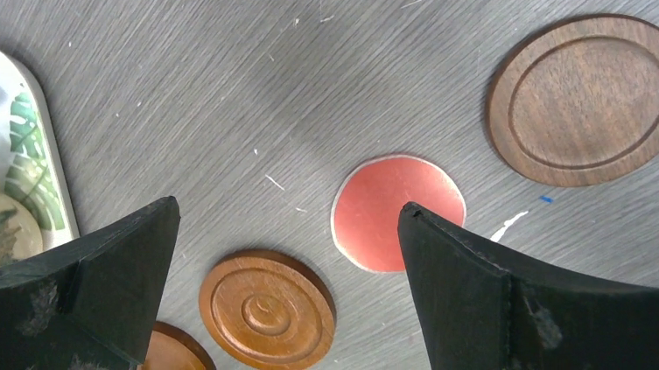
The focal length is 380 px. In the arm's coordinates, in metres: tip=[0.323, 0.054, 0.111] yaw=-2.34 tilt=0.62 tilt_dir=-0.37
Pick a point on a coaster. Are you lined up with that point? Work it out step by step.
Coaster: at (578, 115)
Where the gripper would land, going straight down: (331, 146)
Gap right in the image ≈ 0.131 m
Gap up in the image ≈ 0.028 m
Image right, in the arm's axes = (cos(yaw), sin(yaw)) = (cos(-2.34), sin(-2.34)) = (-0.696, -0.718)
Image up, in the arm's axes = (-sin(yaw), cos(yaw)) = (0.718, -0.696)
Move = gap right × image right + gap up × image up = 0.131 × (-0.696, -0.718) + 0.028 × (0.718, -0.696) = (-0.071, -0.114) m
New position = tip + move = (0.323, 0.054) + (-0.071, -0.114) = (0.252, -0.060) m
Length of the move = √((-0.071)² + (-0.114)²) = 0.134 m
Lined up (within 0.02 m)? 0.134 ≥ 0.02, so no
